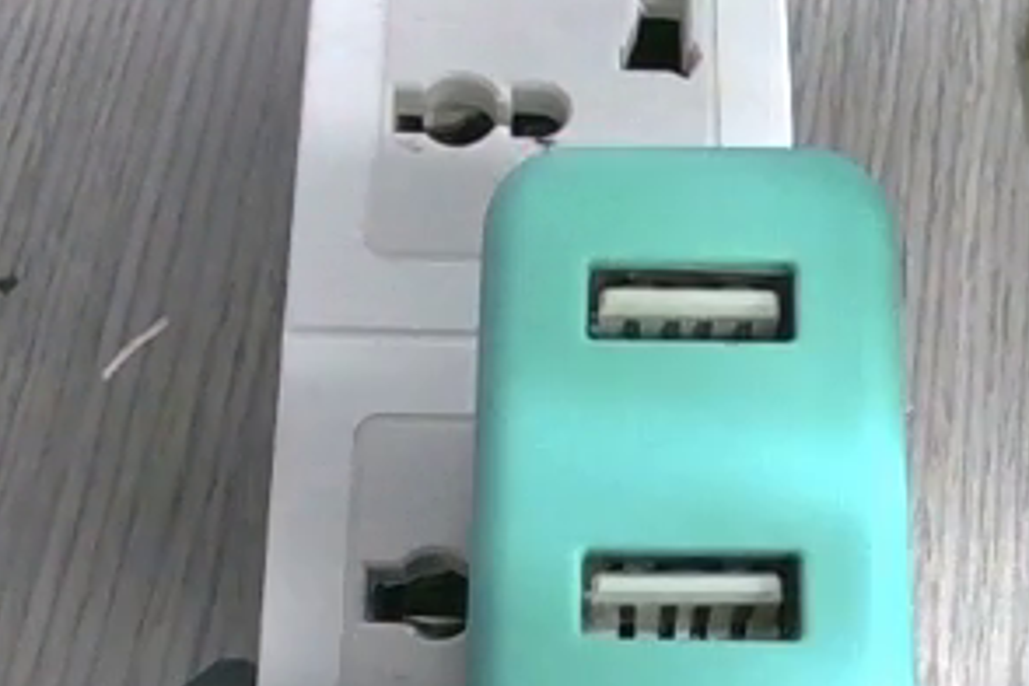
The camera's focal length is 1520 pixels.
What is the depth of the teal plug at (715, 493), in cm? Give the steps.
Physical size: about 2.5 cm
Opposite edges: (477, 493), (904, 493)
Size in the image = 904 - 477 = 427 px
Distance from the camera = focal length * physical size / size in the image = 1520 * 2.5 / 427 = 8.9 cm
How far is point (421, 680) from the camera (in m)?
0.123
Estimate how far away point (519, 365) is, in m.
0.090
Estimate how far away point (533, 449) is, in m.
0.089
